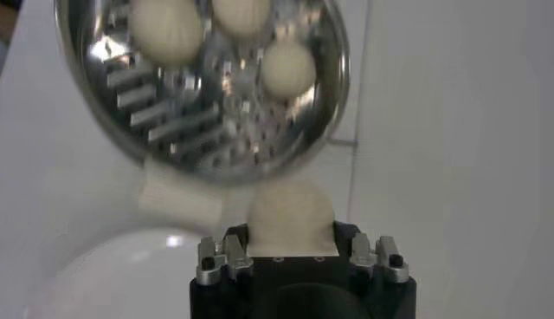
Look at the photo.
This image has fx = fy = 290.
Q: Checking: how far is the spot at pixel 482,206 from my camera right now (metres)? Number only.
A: 0.596
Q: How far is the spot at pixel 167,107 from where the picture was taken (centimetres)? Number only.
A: 32.0
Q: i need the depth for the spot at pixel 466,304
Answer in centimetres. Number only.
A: 57.1
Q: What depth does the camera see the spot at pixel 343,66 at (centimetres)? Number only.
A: 34.4
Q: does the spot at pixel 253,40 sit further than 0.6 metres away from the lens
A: No.
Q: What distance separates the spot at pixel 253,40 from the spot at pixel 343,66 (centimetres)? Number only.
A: 12.3
